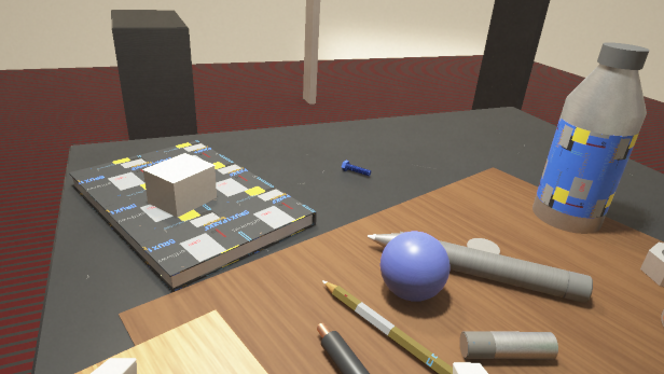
**Depth to the coin at (483,245), please. Use inches. Format: JSON**
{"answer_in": 13.5}

**Depth-wise, how much farther is the marker at (512,271) than the plug at (343,355) in inches? Format: JSON**
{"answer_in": 2.6}

**Give the depth of the block at (180,184) relative to the camera. Use inches. Format: JSON**
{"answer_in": 12.8}

**Estimate the distance that separates the plug at (343,355) and the battery at (508,345). Use inches. Format: JSON**
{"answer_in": 3.5}

**The surface at (165,52) and the battery at (508,345): which one is nearer to the camera? Format: JSON**
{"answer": "battery at (508,345)"}

